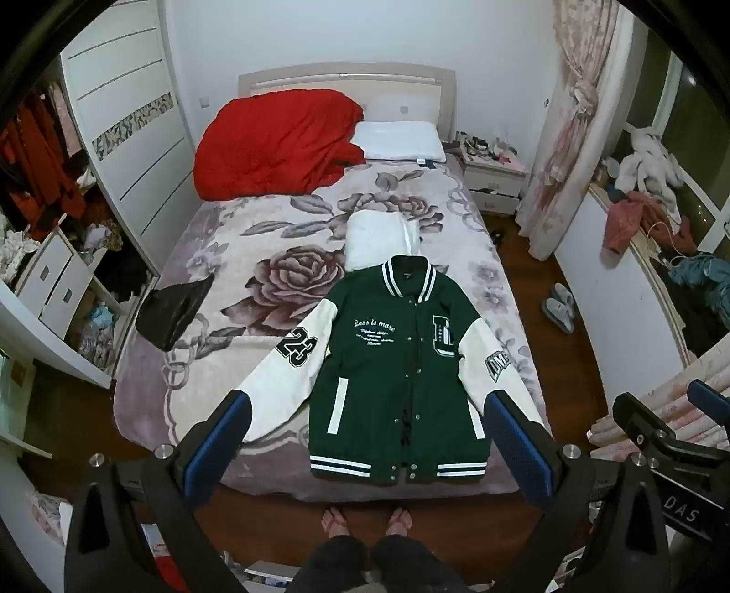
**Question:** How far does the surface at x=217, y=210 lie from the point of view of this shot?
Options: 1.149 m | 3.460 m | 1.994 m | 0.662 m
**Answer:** 1.149 m

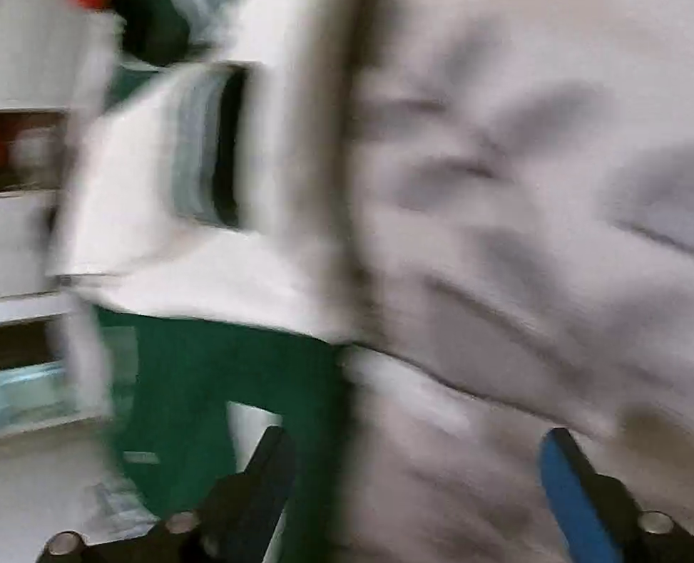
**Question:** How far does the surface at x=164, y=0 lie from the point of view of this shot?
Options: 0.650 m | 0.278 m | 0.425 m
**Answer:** 0.278 m

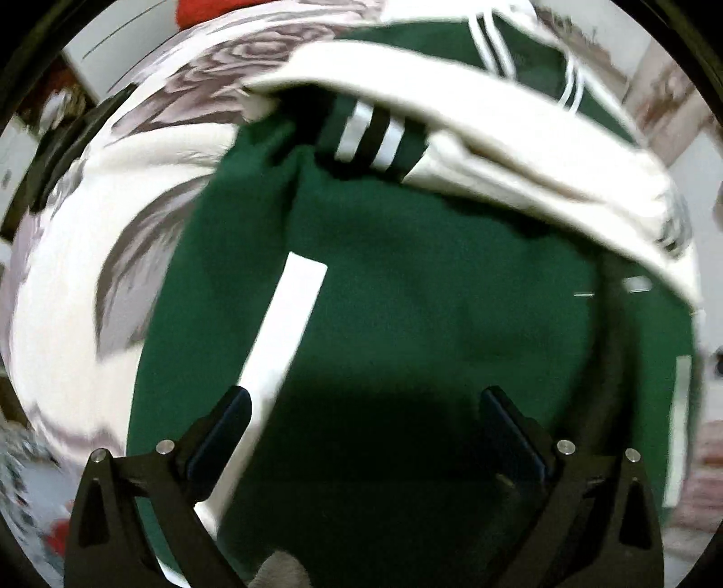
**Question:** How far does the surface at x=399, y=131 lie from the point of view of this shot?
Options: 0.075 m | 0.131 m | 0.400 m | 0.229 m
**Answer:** 0.131 m

